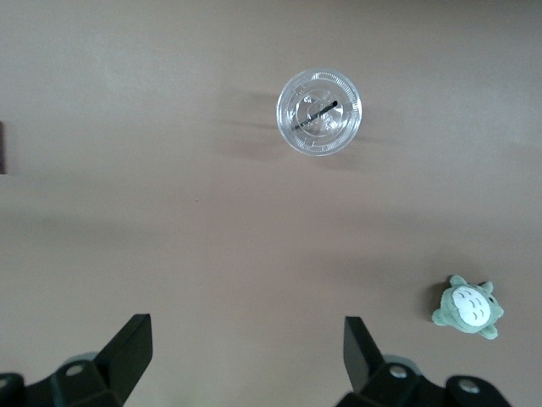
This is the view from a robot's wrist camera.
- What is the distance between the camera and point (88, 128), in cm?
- Somewhere near 51.9 cm.
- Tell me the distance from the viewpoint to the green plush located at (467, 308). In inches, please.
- 20.1 in or so.
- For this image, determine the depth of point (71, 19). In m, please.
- Close to 0.485 m.
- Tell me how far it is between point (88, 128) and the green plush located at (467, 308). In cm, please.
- Close to 66.5 cm.
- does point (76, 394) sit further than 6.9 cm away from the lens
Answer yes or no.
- Yes
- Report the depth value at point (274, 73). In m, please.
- 0.497 m from the camera.
